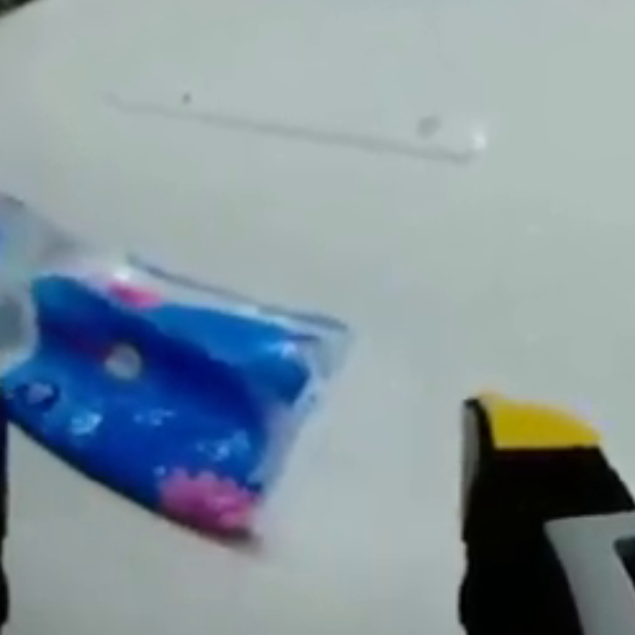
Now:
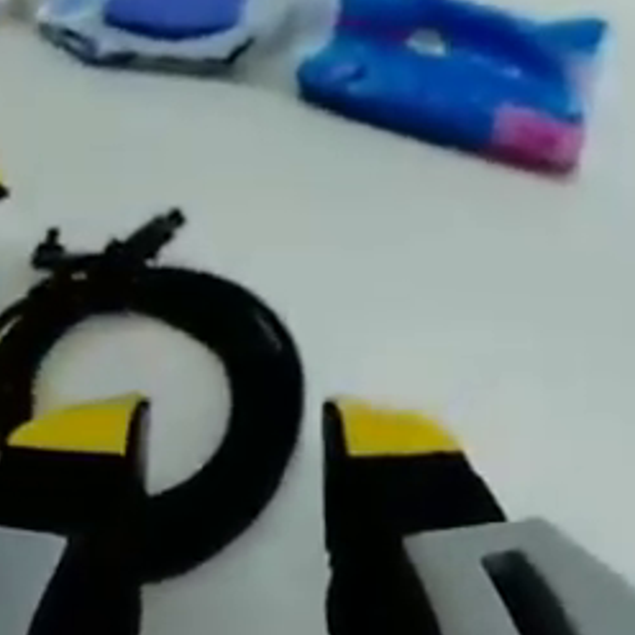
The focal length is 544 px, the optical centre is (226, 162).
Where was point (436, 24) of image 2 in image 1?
[133, 341]
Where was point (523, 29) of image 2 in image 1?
[221, 363]
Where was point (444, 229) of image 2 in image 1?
[95, 591]
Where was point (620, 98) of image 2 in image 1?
[359, 417]
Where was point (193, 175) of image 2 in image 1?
out of view
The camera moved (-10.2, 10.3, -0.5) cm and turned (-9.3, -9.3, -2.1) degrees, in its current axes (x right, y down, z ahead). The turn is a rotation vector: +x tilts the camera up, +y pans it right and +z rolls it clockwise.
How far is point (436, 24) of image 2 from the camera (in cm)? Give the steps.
Same point in image 1: (133, 341)
Lens distortion: too large to triangulate
Estimated depth ≈ 23.5 cm
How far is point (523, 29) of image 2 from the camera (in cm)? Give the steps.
Same point in image 1: (221, 363)
Lens distortion: too large to triangulate
Estimated depth ≈ 20.9 cm
